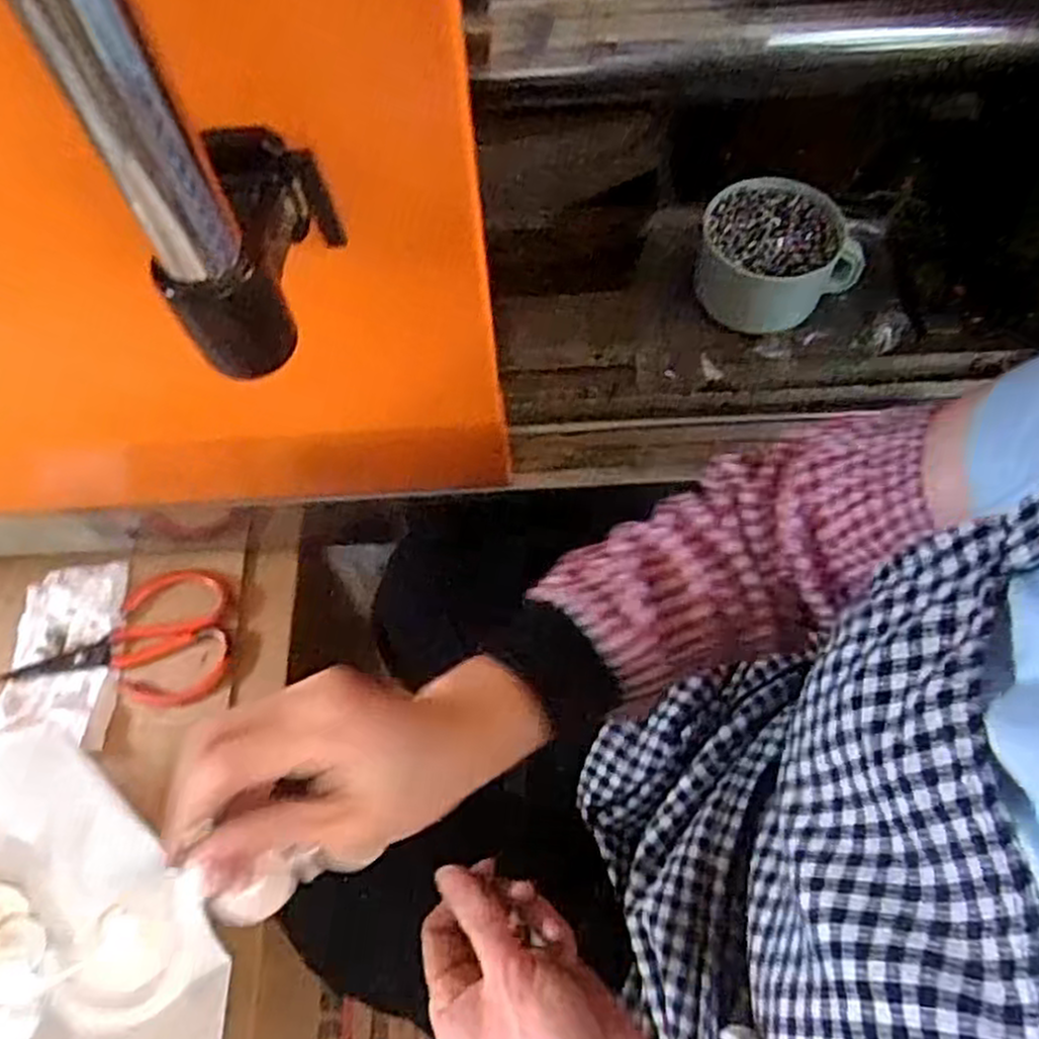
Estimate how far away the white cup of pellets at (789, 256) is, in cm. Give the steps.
Edge pixels: (695, 261), (864, 260)
Actual span ~ 12.2 cm
Span in the image = sqrt((864 - 695)**2 + (261 - 260)**2) = 169 px
Focal length ~ 800 px
Distance from the camera = focal length * actual span / span in the image = 800 * 12.2 / 169 = 57.8 cm
